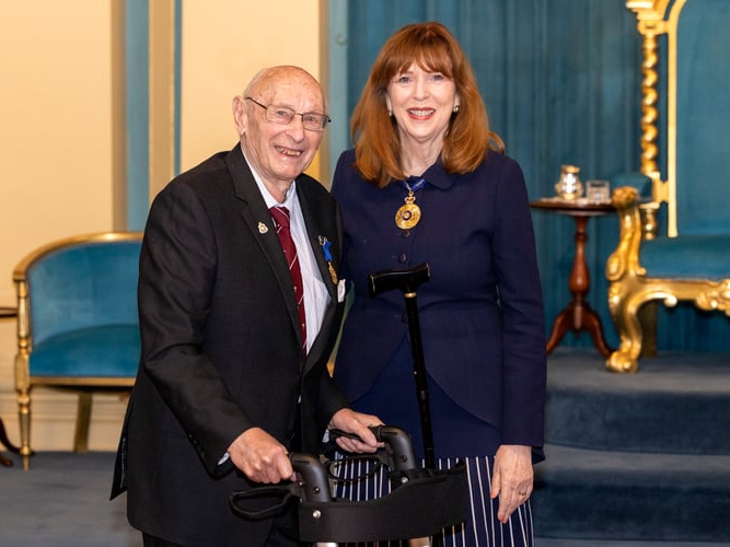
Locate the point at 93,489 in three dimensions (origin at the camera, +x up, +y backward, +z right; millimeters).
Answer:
(-900, -5562, -1131)

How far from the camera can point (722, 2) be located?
6.40 metres

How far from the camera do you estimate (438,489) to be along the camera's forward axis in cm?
208

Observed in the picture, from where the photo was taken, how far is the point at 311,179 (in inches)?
104

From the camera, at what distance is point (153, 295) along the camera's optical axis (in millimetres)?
2285

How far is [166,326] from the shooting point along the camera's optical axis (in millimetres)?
2240

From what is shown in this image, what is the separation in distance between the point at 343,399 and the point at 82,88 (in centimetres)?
425

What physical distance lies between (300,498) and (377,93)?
0.99 metres

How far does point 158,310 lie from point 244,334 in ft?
0.53

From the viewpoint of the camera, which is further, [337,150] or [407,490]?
[337,150]

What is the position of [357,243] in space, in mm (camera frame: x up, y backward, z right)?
(60, -2664, -15)

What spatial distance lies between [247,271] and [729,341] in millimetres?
5000

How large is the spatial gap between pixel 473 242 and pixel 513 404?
0.32 m

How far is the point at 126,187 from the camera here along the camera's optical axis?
21.9 ft

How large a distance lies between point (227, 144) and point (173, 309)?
4396 mm

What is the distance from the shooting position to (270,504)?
2.42 meters

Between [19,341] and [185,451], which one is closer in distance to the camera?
[185,451]

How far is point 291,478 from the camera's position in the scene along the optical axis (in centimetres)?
210

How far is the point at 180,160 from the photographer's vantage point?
6658 millimetres

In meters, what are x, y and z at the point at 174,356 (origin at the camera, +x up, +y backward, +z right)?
(-0.14, -2.23, -0.32)
